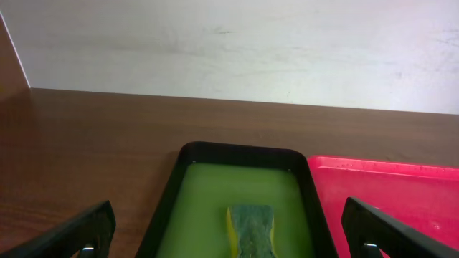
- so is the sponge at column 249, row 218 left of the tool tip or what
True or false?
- False.
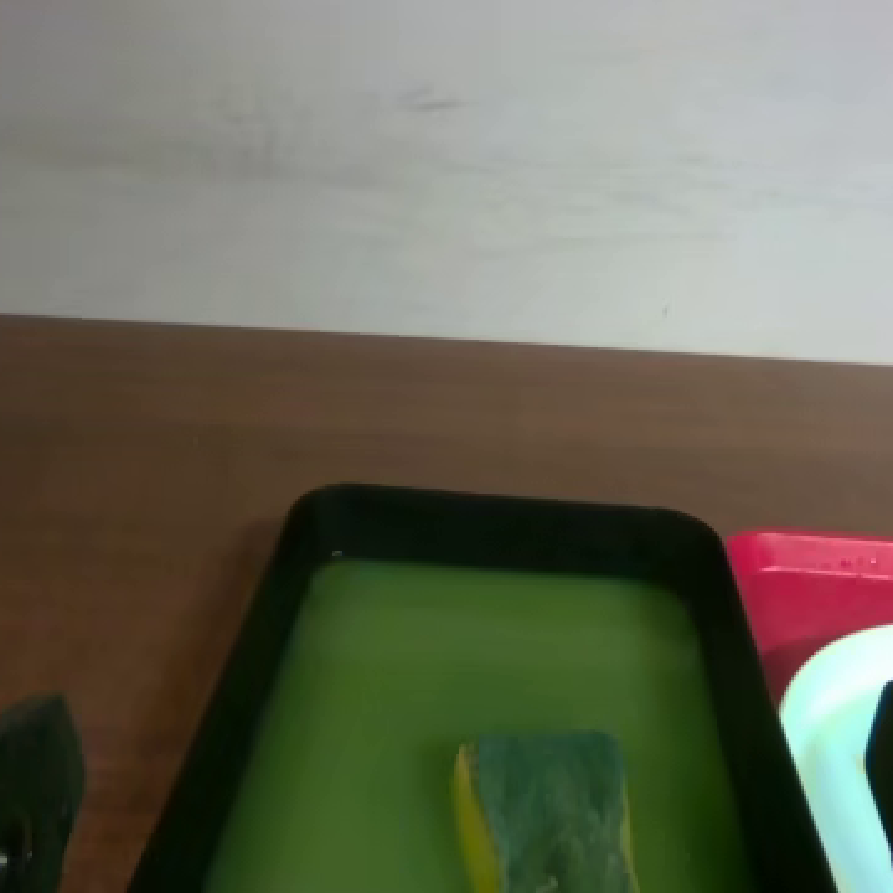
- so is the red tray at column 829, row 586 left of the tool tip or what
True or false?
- False.
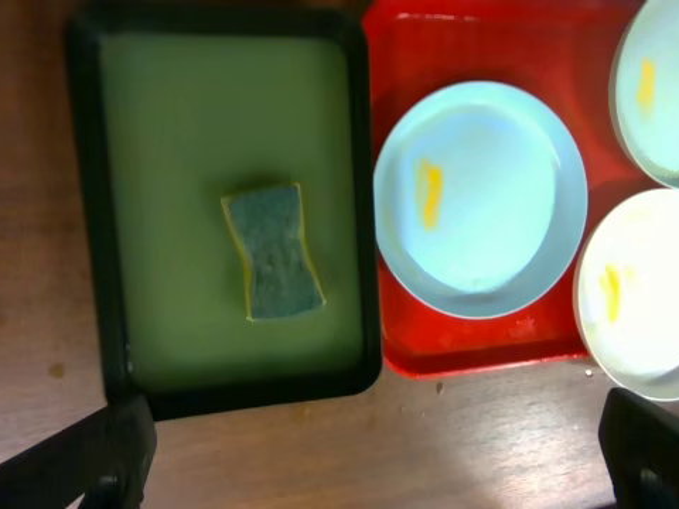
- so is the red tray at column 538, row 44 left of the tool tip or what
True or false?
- False.
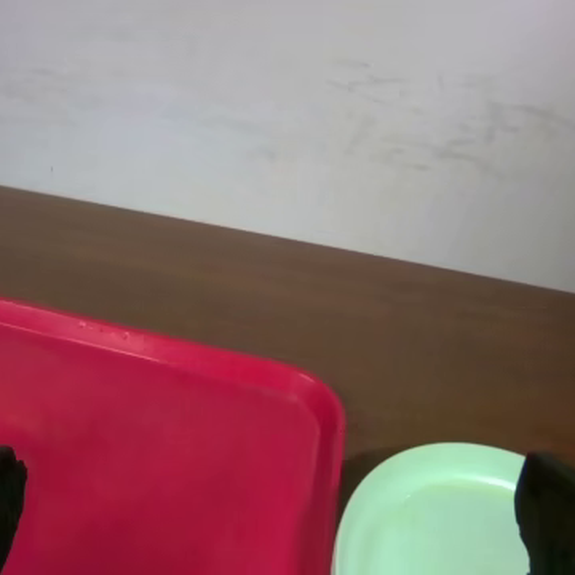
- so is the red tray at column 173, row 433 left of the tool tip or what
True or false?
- True.
